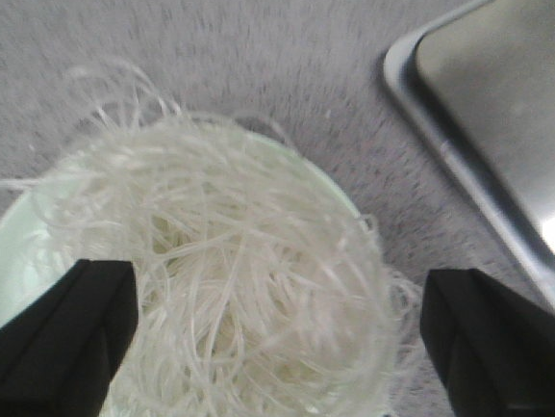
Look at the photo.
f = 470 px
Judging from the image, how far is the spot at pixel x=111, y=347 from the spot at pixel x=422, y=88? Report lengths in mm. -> About 207 mm
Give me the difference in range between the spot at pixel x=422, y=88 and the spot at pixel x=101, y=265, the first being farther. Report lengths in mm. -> About 141 mm
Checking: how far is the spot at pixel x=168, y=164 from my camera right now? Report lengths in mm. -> About 231 mm
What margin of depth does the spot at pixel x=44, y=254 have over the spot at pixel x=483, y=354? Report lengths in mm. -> About 147 mm
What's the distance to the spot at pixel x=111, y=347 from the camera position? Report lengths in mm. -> About 94 mm
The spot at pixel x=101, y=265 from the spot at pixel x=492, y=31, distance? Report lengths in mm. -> About 224 mm
